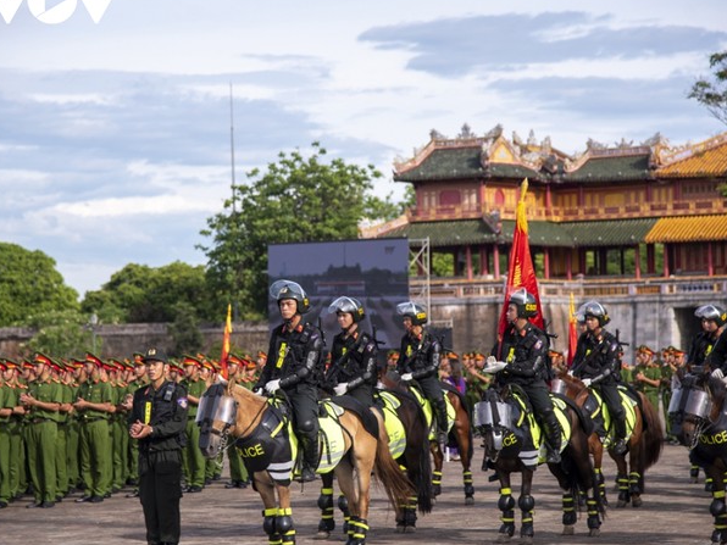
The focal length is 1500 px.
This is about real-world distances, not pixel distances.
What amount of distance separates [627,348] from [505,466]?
176 feet

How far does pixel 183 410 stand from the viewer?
15206mm

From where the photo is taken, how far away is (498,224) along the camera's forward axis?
77.5 meters

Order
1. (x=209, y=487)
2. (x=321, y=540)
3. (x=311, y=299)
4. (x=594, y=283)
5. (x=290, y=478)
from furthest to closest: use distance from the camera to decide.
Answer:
(x=594, y=283), (x=311, y=299), (x=209, y=487), (x=321, y=540), (x=290, y=478)

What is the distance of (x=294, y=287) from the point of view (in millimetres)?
15447

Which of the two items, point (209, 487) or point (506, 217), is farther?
point (506, 217)

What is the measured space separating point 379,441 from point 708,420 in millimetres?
3444

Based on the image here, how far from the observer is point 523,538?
661 inches

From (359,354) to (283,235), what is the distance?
6162 centimetres

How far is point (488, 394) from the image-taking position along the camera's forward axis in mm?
16807

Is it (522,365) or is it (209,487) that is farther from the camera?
(209,487)

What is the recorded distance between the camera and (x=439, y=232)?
79.6 metres

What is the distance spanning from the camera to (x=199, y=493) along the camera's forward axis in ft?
82.1

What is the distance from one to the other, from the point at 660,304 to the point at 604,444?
5362cm

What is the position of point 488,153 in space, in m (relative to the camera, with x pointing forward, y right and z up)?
(79.68, 6.66, 6.37)

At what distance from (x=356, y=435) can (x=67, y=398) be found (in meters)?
9.39

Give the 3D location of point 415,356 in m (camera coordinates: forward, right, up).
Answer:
(20.60, 0.71, -1.16)

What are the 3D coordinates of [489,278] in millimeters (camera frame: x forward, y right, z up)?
(75391, 6365, -308)

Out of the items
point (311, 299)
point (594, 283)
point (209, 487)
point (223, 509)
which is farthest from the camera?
point (594, 283)

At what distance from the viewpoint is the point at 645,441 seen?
2075 centimetres

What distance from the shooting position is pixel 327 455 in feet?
49.7

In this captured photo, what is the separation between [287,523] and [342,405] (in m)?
1.69

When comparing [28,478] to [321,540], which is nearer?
[321,540]
